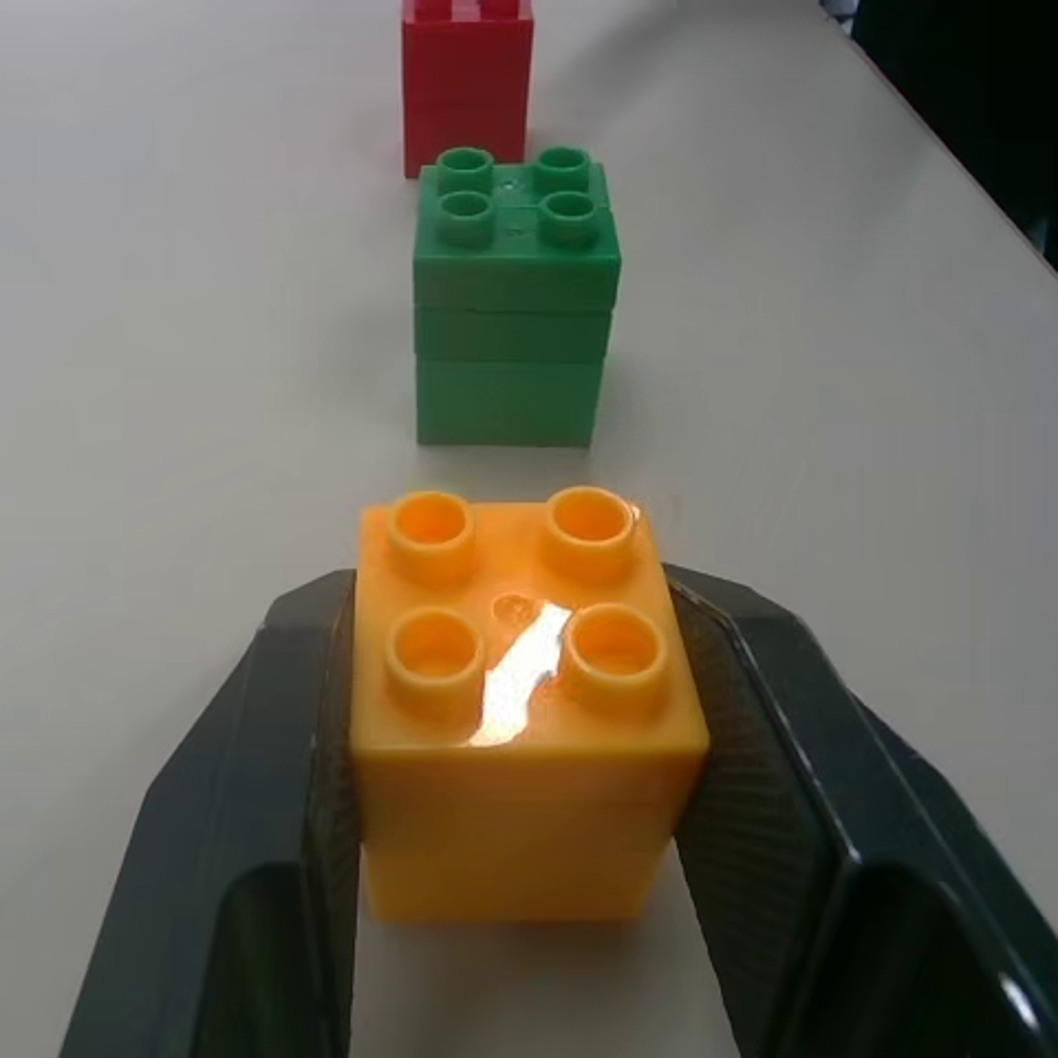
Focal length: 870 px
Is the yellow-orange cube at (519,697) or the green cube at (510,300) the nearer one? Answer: yellow-orange cube
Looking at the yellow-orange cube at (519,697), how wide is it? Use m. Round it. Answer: 0.03
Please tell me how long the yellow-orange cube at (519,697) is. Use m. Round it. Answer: 0.04
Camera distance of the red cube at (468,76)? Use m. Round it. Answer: 0.20
